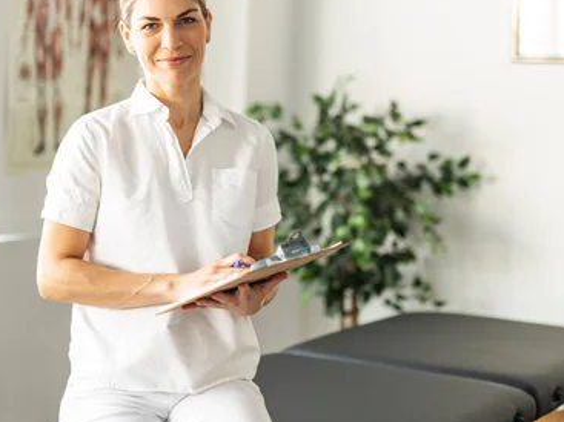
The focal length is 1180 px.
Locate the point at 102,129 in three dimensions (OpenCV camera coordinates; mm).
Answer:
(-316, -143, 2065)

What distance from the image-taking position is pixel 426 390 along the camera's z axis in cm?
271

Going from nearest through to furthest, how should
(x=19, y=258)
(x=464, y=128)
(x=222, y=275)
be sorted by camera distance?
(x=222, y=275), (x=19, y=258), (x=464, y=128)

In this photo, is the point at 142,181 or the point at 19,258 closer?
the point at 142,181

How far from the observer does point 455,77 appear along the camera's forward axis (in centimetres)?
418

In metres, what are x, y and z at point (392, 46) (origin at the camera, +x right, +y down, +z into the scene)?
(0.40, -0.60, 4.29)

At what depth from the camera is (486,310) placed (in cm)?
421

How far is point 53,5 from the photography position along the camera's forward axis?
12.1 ft

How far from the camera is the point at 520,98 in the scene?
4.07m

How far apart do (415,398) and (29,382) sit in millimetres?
1455

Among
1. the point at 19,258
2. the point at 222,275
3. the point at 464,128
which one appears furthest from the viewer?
the point at 464,128

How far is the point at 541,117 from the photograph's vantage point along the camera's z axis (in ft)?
13.3

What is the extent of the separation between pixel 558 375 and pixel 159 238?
4.42 feet

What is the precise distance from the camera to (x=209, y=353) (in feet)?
6.76

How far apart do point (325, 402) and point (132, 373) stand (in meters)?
0.67

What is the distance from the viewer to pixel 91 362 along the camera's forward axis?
6.69 ft

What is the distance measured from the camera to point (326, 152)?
159 inches

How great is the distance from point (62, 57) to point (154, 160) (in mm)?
1799

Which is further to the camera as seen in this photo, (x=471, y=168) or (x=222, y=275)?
(x=471, y=168)

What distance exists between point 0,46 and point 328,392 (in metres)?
1.53

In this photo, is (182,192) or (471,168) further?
(471,168)

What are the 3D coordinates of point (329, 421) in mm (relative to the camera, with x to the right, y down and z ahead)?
(96, 429, 2431)

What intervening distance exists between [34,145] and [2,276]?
1.54 feet
